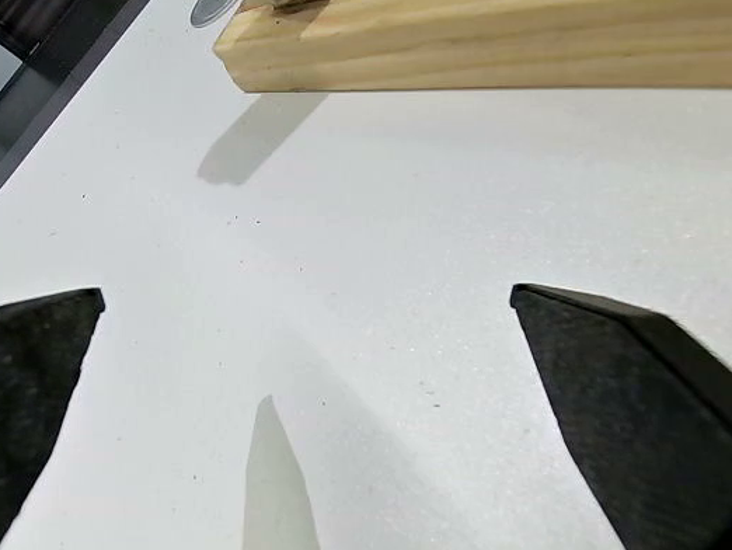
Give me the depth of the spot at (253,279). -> 16.5cm
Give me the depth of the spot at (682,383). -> 5.6cm
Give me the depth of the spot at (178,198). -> 22.0cm
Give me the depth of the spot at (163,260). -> 20.0cm
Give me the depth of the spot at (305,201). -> 17.3cm
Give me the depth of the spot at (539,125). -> 13.4cm
